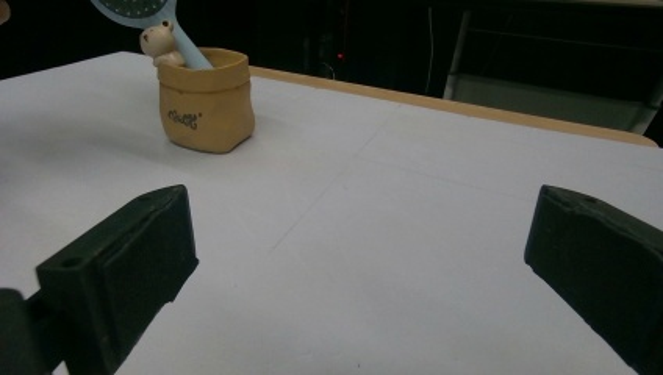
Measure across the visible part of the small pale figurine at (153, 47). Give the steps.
Physical span ≈ 2.4 cm
Edge pixels: (143, 51), (173, 42)
Apparent span = √((173 - 143)² + (51 - 42)²) = 31 px
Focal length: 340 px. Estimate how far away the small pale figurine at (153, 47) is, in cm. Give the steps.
Depth = focal length · physical span / apparent span = 340 · 2.4 / 31 = 26.3 cm
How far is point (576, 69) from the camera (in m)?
1.36
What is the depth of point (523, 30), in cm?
138.2
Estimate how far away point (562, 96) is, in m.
1.42
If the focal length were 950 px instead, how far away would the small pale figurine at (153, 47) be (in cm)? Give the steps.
Depth = focal length · physical span / apparent span = 950 · 2.4 / 31 = 73.5 cm
